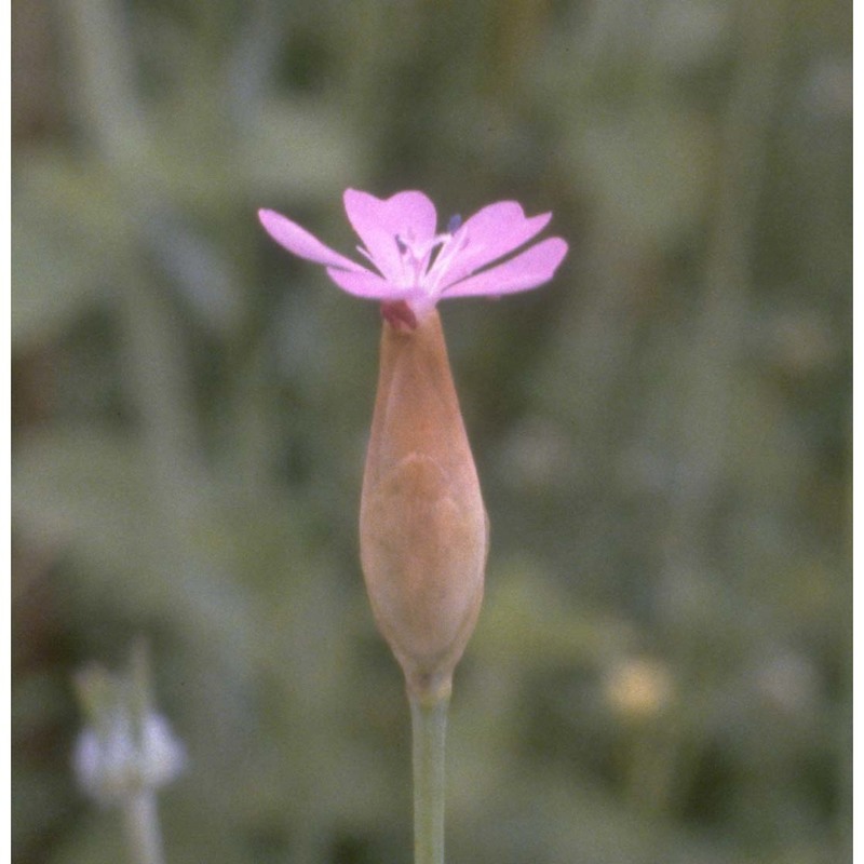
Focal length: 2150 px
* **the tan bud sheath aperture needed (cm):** 0.4
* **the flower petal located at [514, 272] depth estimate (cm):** 7.5
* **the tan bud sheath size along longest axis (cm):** 1.3
